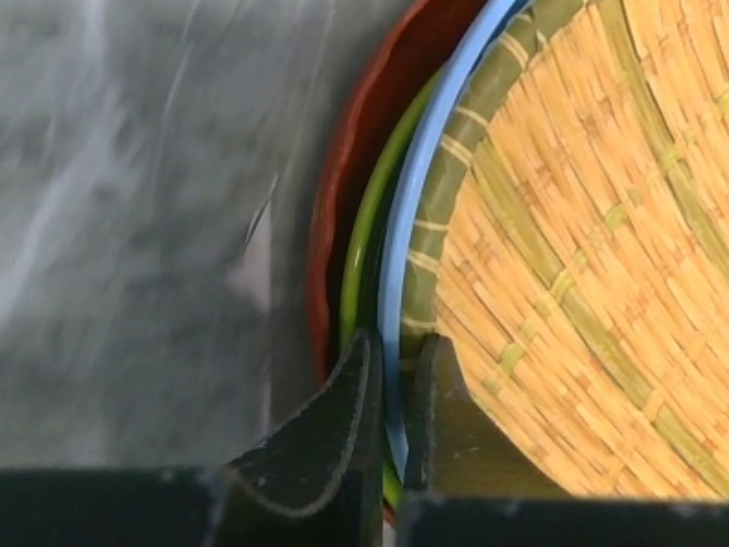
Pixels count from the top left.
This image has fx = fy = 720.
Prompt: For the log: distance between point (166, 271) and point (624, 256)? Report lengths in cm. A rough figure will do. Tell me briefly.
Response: The real-world distance between point (166, 271) and point (624, 256) is approximately 11 cm.

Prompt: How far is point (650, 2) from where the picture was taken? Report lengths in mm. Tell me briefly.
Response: The estimated depth of point (650, 2) from the camera is 157 mm.

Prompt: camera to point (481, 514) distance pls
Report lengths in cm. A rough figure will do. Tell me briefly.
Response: Relative to the camera, point (481, 514) sits at a depth of 3 cm.

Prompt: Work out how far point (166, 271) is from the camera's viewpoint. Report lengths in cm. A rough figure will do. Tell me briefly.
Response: Point (166, 271) sits 15 cm from the camera.

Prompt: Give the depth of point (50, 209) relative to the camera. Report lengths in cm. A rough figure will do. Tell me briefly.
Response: The camera is separated from point (50, 209) by 14 cm.

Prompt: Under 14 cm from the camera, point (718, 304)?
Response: No

